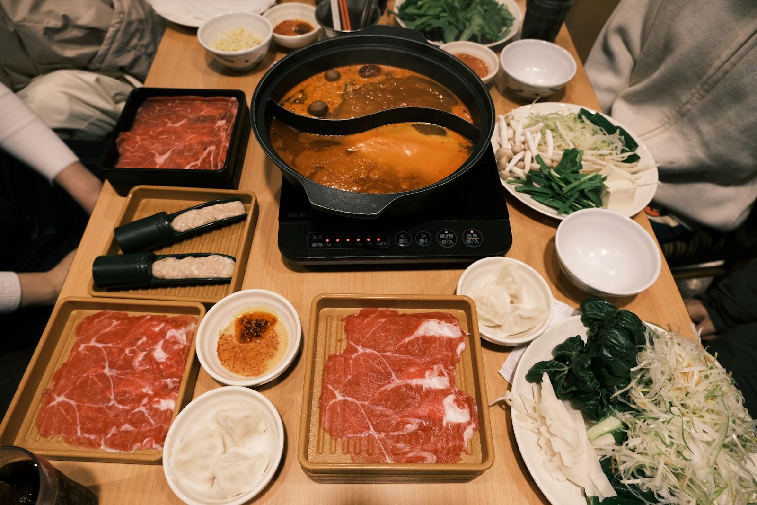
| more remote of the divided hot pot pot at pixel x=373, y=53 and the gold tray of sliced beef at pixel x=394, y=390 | The divided hot pot pot |
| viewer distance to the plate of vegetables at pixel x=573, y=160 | 53.8 cm |
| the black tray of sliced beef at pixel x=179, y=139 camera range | 56.4 cm |
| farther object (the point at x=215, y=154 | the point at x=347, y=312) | The point at x=215, y=154 |
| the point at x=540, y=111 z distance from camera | 61.1 cm |
